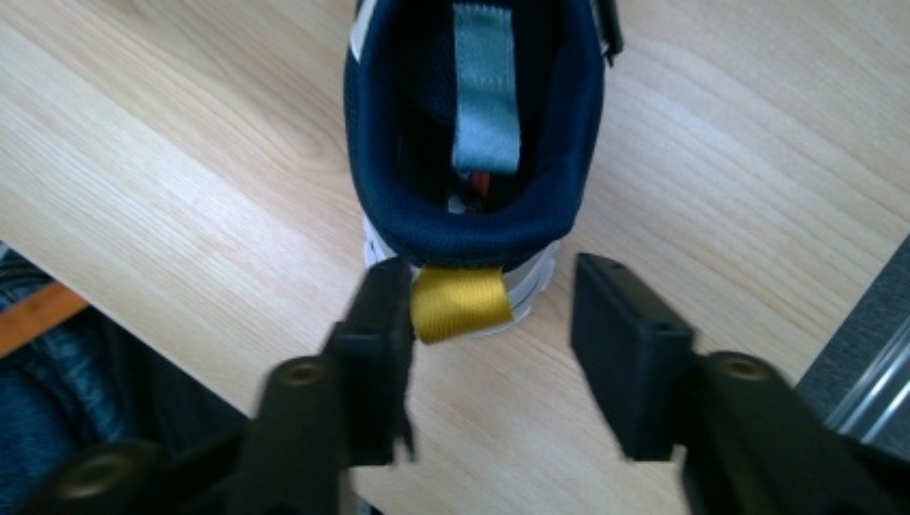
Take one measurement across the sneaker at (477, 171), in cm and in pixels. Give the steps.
Physical size ~ 6.4 cm
Edges: (353, 171), (586, 171)
Size in pixels = 586 - 353 = 233 px
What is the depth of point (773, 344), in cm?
20.4
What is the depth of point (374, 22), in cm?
11.7
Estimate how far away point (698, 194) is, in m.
0.204
